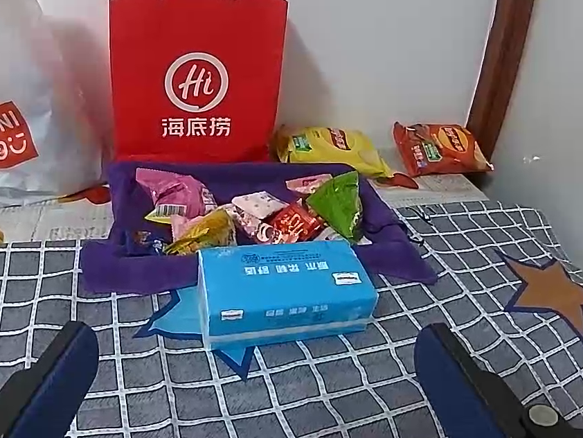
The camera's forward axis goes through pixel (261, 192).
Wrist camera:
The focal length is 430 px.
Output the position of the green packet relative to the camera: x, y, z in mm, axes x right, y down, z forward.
(91, -9, 493)
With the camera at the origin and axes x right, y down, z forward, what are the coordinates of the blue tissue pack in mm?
(45, 70, 369)
